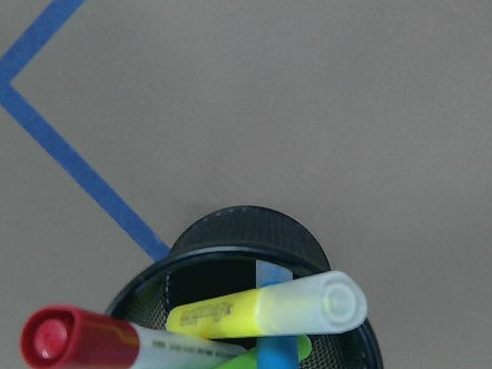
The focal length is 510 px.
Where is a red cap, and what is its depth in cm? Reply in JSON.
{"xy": [65, 337], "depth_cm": 11.9}
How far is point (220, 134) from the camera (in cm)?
23.5
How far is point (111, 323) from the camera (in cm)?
13.3
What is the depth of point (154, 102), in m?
0.234
